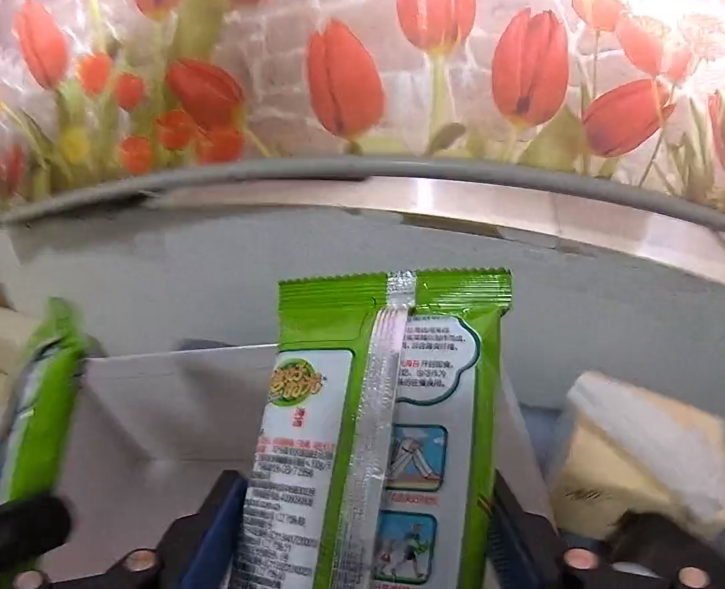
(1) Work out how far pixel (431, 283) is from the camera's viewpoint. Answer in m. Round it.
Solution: 0.12
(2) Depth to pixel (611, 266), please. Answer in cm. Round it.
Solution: 32
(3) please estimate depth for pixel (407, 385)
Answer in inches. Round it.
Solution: 4
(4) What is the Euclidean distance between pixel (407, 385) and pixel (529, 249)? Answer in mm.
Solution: 280
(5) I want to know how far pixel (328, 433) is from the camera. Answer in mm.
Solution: 99
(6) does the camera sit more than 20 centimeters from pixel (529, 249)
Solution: Yes
